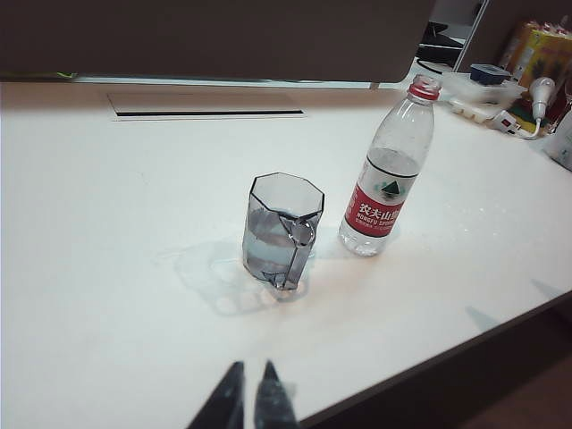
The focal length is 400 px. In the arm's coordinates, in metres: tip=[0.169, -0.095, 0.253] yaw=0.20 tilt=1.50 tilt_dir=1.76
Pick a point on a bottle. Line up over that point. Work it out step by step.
Bottle: at (386, 183)
Spot straight below the gripper: below the picture
Offset right in the picture ≈ 0.136 m
Offset up in the picture ≈ 0.350 m
Picture right, in the arm's axes = (cos(yaw), sin(yaw)) = (cos(0.20), sin(0.20)) = (0.980, 0.199)
Picture up, in the arm's axes = (-sin(yaw), cos(yaw)) = (-0.199, 0.980)
Move = offset right × picture right + offset up × picture up = 0.136 × (0.980, 0.199) + 0.350 × (-0.199, 0.980) = (0.064, 0.370) m
New position = tip + move = (0.169, -0.095) + (0.064, 0.370) = (0.233, 0.275) m
Length of the move = √(0.064² + 0.370²) = 0.375 m
Lined up before the move (within 0.02 m)? 0.375 ≥ 0.02, so no
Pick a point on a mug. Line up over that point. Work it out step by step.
Mug: at (279, 232)
Spot straight below the gripper: below the picture
Offset right in the picture ≈ 0.021 m
Offset up in the picture ≈ 0.270 m
Picture right, in the arm's axes = (cos(yaw), sin(yaw)) = (cos(0.20), sin(0.20)) = (0.980, 0.199)
Picture up, in the arm's axes = (-sin(yaw), cos(yaw)) = (-0.199, 0.980)
Move = offset right × picture right + offset up × picture up = 0.021 × (0.980, 0.199) + 0.270 × (-0.199, 0.980) = (-0.033, 0.269) m
New position = tip + move = (0.169, -0.095) + (-0.033, 0.269) = (0.136, 0.174) m
Length of the move = √((-0.033)² + 0.269²) = 0.271 m
Lined up before the move (within 0.02 m)? 0.271 ≥ 0.02, so no
